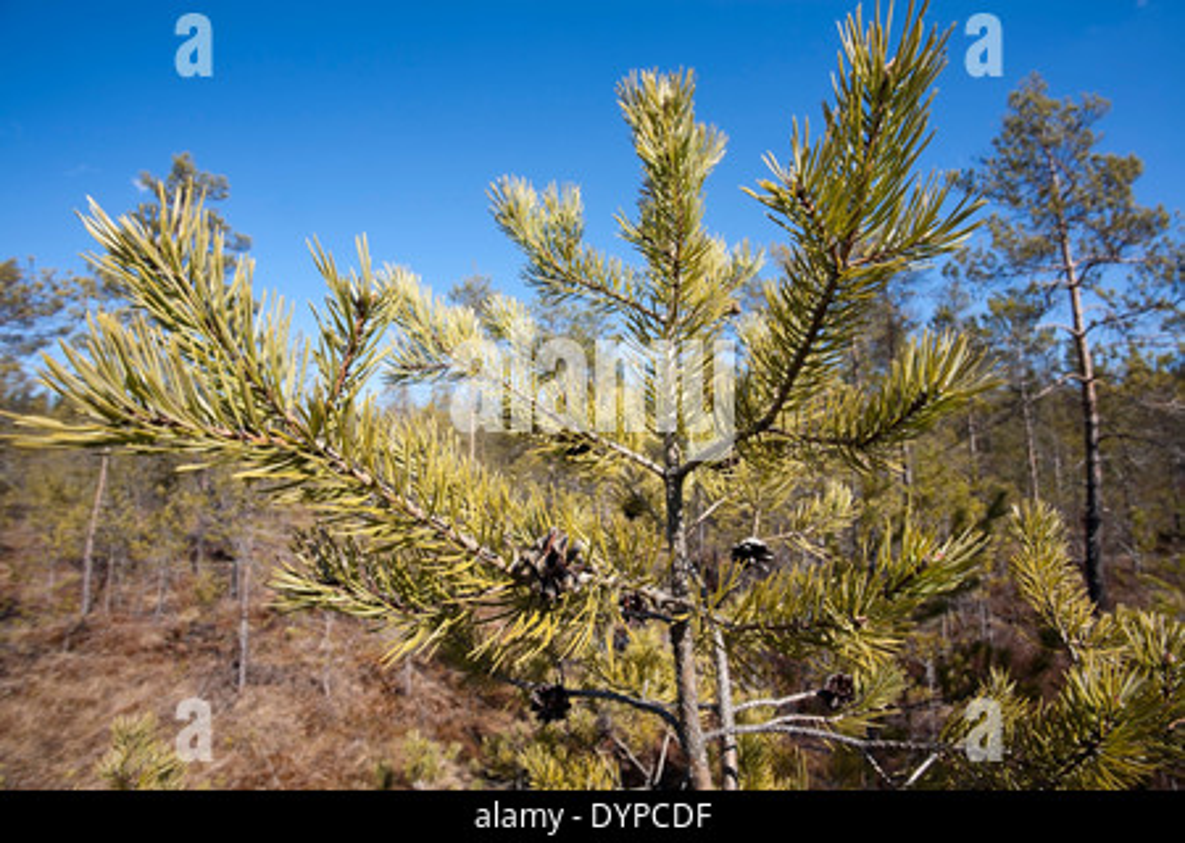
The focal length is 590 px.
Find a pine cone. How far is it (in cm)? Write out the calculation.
Position in the image: (551, 565)
Opposite edges: (533, 588), (578, 541)
Apparent size = √((578 − 533)² + (588 − 541)²) = 65 px
Physical size ≈ 4.0 cm
Depth = focal length × physical size / apparent size = 590 × 4.0 / 65 = 36.3 cm
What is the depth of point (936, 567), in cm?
36.6
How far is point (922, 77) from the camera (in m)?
0.307
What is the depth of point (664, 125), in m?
0.427
